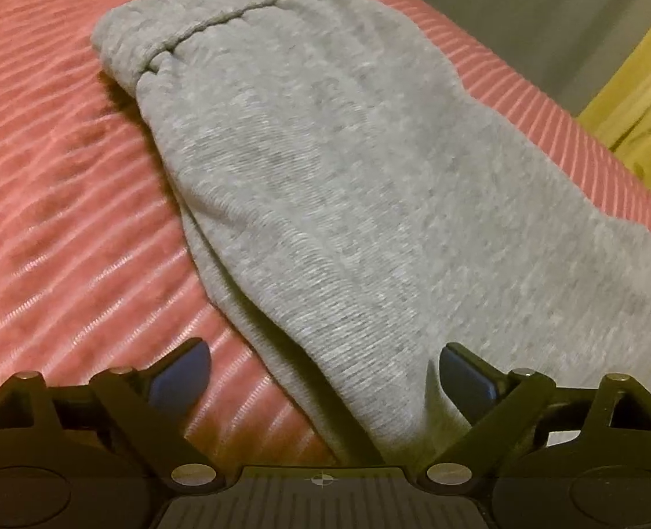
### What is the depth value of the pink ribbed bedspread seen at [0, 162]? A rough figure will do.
15cm

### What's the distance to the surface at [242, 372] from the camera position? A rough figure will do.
14cm

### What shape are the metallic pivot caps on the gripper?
Round.

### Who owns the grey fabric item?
Can't tell from the photo.

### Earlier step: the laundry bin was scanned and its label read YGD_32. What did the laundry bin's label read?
The laundry bin's label read YGD_32.

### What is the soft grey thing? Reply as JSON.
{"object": "grey knitted garment or cloth"}

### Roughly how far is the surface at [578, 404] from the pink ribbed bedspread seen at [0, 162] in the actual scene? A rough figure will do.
22cm

